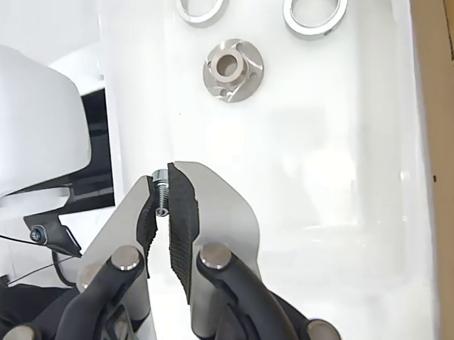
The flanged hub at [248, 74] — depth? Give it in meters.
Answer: 0.259 m
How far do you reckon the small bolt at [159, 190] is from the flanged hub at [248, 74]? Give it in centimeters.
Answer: 17.8 cm
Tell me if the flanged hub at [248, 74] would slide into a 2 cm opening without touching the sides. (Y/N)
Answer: N
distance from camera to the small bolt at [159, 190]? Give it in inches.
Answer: 5.0 in
